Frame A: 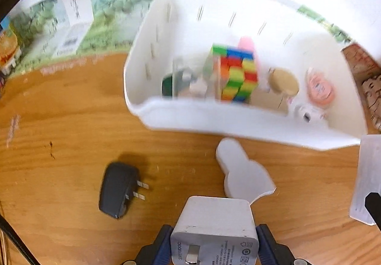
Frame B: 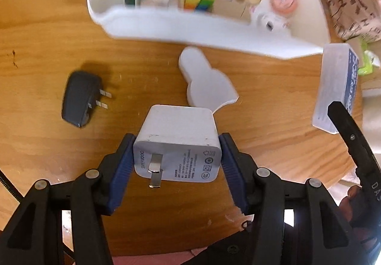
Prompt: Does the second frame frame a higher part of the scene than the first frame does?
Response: no

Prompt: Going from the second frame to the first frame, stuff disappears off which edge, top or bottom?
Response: bottom

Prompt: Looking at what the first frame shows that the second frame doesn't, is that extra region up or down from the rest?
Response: up

